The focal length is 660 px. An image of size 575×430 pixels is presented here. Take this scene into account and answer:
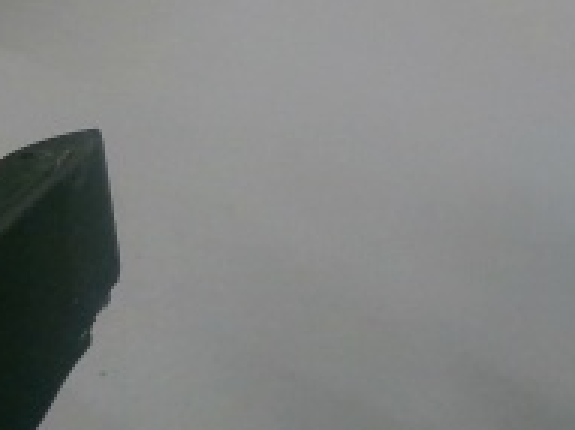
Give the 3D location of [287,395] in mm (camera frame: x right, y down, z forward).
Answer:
(1, 35, 131)

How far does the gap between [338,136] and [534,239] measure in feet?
0.191

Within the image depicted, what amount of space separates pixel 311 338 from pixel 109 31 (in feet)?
0.429

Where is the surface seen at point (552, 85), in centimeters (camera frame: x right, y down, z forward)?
(7.9, -3.8, 18.5)

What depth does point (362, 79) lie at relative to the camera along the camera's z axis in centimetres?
19.2

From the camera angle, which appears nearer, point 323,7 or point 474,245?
point 474,245

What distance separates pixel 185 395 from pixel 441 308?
55mm

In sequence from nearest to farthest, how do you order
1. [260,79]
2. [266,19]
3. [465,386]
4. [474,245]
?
[465,386] → [474,245] → [260,79] → [266,19]

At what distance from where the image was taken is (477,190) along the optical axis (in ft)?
0.530

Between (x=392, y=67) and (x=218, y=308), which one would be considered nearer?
(x=218, y=308)

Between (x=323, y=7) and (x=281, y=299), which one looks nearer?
(x=281, y=299)

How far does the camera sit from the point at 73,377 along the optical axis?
137 mm

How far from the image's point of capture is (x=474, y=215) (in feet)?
0.513

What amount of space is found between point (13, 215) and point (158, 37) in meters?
0.151

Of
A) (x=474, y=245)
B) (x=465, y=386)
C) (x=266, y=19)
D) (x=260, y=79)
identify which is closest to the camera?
(x=465, y=386)

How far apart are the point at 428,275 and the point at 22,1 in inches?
6.76

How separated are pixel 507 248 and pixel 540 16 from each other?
0.099 metres

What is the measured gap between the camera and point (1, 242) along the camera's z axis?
0.070 m

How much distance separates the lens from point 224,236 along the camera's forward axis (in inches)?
6.22

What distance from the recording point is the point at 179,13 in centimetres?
21.9

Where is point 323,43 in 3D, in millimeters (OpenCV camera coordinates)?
(12, -54, 204)

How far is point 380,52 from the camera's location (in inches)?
7.86

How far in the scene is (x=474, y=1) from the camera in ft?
0.705
